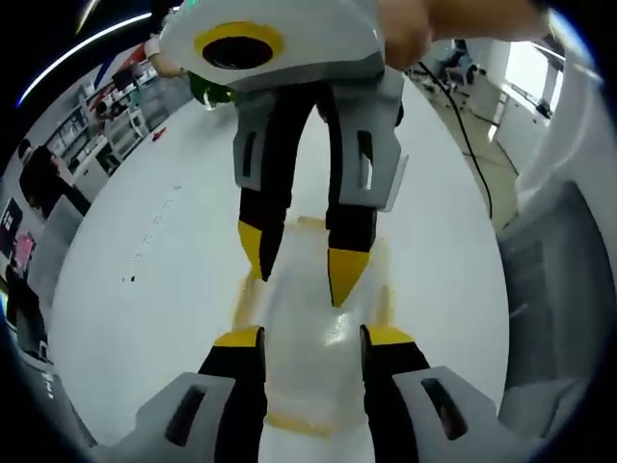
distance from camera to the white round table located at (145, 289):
23.6 centimetres
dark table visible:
No
